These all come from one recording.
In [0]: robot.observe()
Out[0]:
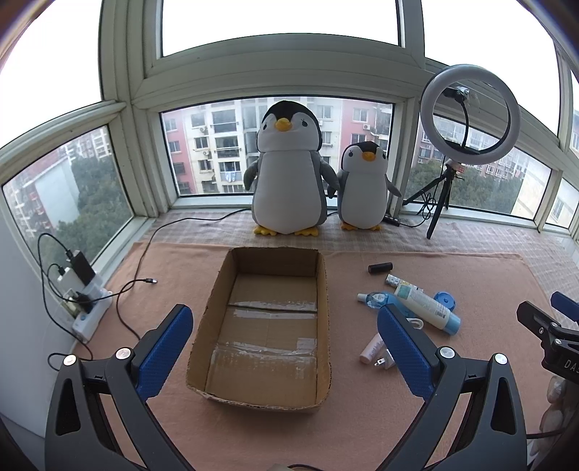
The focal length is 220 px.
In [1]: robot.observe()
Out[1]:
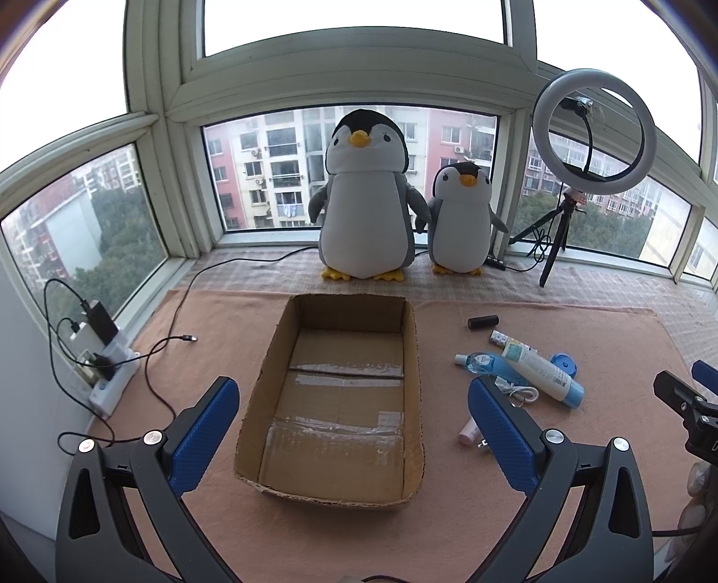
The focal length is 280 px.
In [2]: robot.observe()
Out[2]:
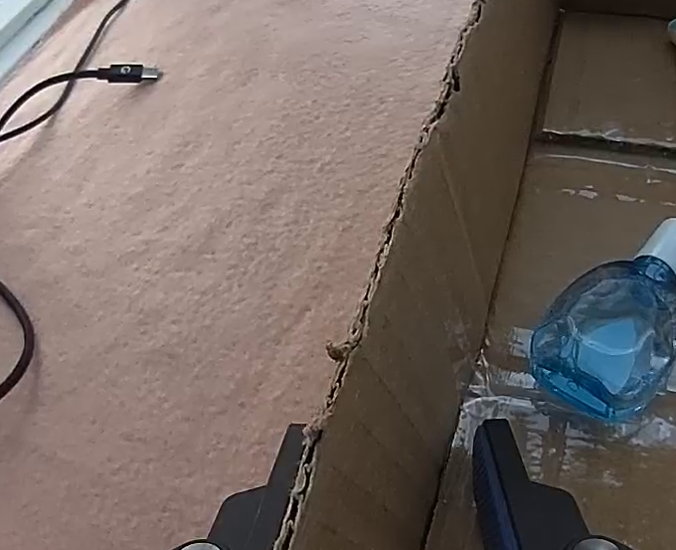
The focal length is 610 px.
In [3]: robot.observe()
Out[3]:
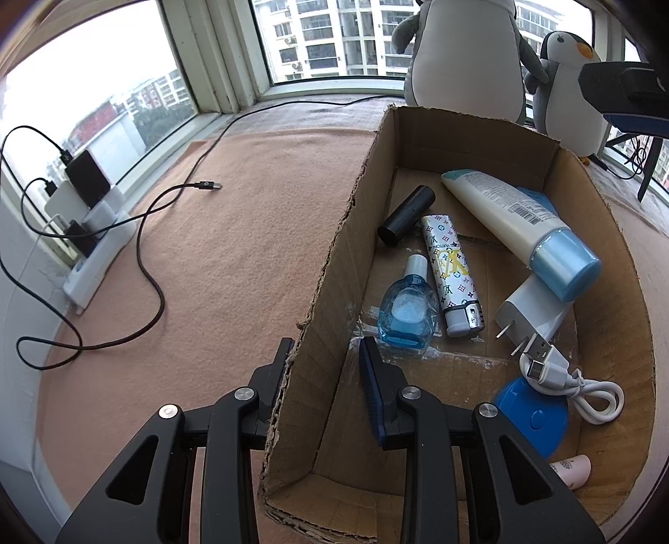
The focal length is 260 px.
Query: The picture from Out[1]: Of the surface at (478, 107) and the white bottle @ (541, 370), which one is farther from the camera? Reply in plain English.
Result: The surface at (478, 107), by depth.
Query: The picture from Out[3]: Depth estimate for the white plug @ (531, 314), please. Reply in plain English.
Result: It's roughly 10.3 cm from the lens.
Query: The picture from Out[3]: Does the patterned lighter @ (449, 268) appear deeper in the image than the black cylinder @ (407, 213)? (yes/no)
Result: no
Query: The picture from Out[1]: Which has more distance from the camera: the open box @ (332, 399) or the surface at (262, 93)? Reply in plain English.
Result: It would be the surface at (262, 93).
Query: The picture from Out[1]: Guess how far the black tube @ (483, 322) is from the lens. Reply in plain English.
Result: Approximately 40.1 cm.
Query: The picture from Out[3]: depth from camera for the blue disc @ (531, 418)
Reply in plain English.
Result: Looks like 7.9 cm.
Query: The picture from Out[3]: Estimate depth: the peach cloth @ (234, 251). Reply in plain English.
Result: It's roughly 19.1 cm from the lens.
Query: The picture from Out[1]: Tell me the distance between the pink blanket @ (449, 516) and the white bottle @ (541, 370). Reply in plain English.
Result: Roughly 21.8 cm.
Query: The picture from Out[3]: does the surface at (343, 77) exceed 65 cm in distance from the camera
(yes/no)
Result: no
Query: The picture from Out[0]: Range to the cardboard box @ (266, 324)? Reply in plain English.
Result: 34.0 cm or so.
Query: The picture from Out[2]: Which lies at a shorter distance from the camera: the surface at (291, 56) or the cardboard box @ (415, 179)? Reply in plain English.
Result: Looks like the cardboard box @ (415, 179).
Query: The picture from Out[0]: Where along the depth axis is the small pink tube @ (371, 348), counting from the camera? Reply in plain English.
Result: 28.1 cm or so.
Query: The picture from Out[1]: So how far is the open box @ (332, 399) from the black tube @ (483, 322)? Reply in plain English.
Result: The distance is about 25.9 cm.
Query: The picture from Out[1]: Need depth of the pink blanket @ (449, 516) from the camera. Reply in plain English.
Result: It's roughly 20.6 cm from the lens.
